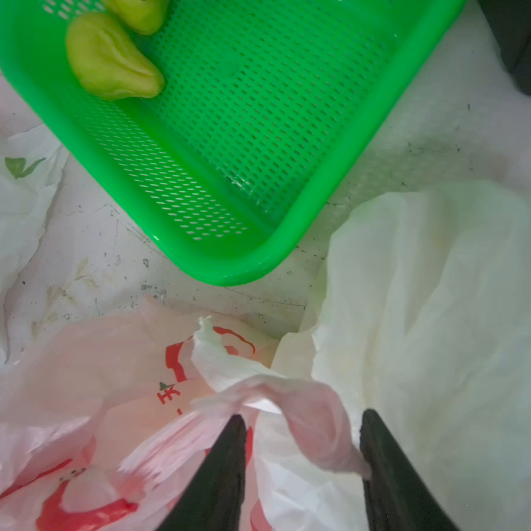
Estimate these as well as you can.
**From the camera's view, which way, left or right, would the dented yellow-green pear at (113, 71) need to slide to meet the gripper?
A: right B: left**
A

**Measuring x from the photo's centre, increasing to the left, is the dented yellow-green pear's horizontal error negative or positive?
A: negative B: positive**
B

